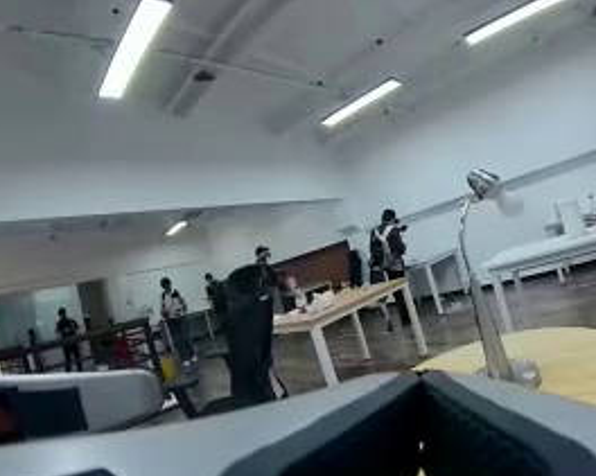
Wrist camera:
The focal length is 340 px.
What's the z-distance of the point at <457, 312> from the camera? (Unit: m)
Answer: 3.89 m
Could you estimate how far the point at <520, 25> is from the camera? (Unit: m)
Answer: 3.04 m
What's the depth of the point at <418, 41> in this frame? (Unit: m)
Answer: 3.59 m
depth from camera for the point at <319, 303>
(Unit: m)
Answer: 2.59 m
